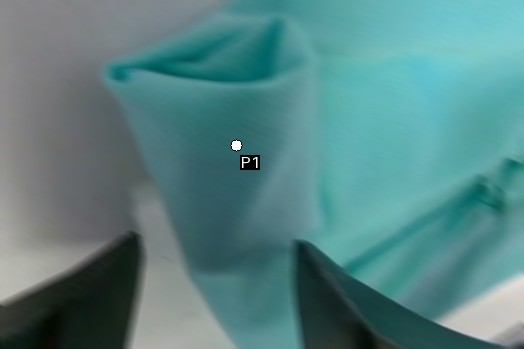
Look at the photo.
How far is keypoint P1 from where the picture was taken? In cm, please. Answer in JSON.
{"result_cm": 12.5}

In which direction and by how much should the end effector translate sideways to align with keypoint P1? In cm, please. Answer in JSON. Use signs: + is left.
{"left_cm": -0.6}

